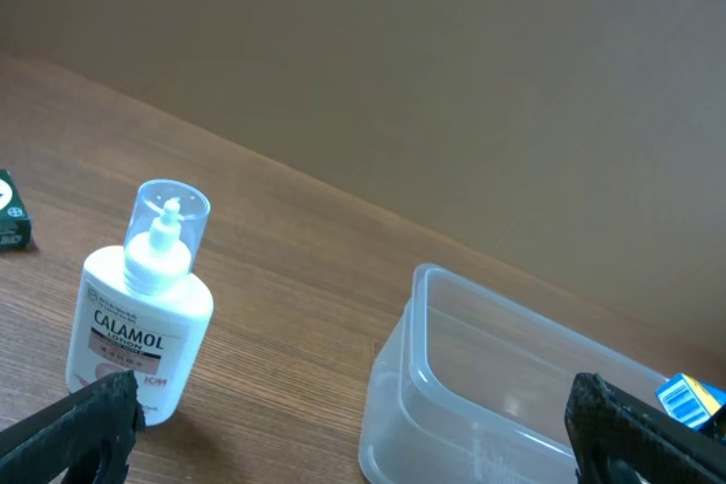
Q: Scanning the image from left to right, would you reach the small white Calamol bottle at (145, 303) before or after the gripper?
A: before
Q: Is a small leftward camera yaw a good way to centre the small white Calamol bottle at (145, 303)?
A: yes
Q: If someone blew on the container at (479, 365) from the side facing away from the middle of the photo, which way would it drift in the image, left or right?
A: left
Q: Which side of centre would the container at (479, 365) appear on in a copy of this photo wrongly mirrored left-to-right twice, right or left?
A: right
